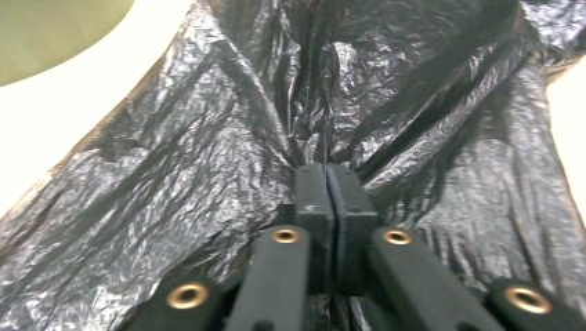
The distance of the surface at (75, 22) from the surface at (28, 50) is about 3 cm.
From the viewpoint of this photo, the surface at (28, 50) is 17 cm away.
The picture puts the surface at (75, 22) at a depth of 18 cm.
